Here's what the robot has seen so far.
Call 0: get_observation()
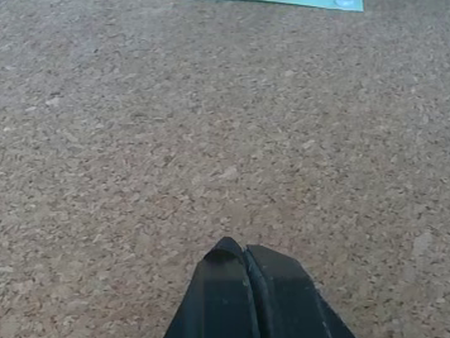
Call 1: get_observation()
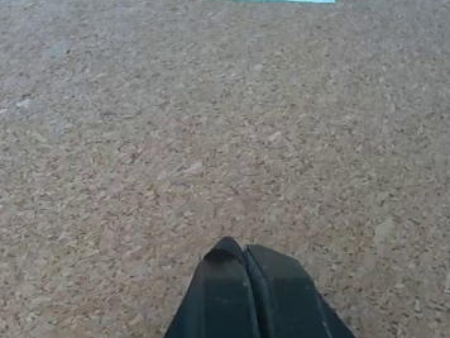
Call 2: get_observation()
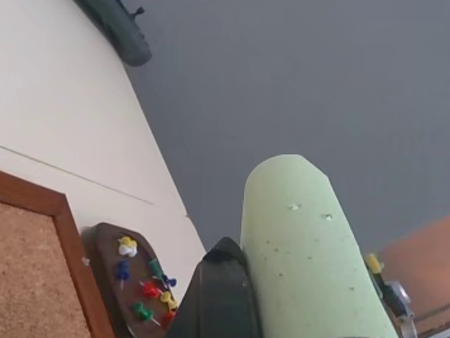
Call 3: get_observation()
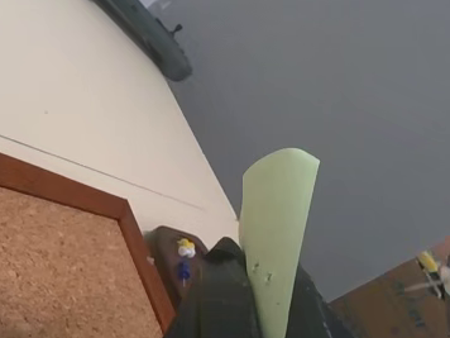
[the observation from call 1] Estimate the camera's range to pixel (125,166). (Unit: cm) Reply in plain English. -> 13.1 cm, roughly.
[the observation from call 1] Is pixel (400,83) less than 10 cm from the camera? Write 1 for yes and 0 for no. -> 0
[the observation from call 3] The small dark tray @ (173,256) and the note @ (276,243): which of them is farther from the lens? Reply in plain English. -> The farther one is the small dark tray.
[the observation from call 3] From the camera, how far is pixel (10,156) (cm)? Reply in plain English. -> It's about 21.9 cm away.
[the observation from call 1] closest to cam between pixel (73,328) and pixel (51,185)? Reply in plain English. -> Pixel (73,328) sits closer.
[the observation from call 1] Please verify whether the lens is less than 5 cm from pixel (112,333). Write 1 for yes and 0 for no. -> 0
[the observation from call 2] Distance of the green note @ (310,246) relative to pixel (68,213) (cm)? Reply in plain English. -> Around 21.2 cm.
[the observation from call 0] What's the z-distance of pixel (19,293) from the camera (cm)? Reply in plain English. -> I'd say 10.0 cm.
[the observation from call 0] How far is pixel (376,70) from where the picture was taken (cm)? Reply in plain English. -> Depth: 16.9 cm.
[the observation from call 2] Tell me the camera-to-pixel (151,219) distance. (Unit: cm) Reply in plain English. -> About 44.1 cm.
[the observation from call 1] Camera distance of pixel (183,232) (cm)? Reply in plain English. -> I'd estimate 11.5 cm.
